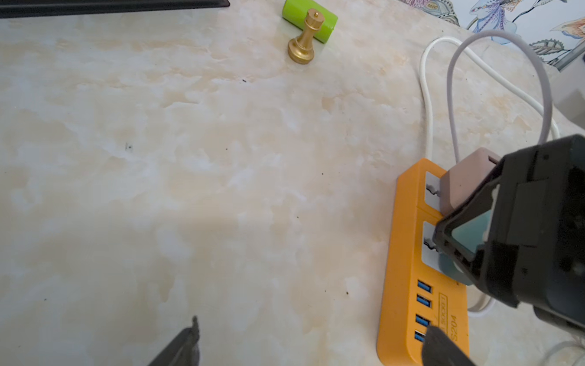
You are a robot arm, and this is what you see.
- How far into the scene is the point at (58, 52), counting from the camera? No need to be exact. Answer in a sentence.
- It's 21 cm away.
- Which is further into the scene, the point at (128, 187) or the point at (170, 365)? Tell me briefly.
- The point at (128, 187), by depth.
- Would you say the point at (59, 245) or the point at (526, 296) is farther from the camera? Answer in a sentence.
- The point at (59, 245) sits farther back.
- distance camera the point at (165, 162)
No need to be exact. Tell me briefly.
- Estimated at 20 cm.
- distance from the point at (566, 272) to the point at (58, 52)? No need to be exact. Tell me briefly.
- Just about 31 cm.
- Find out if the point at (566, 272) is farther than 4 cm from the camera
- Yes
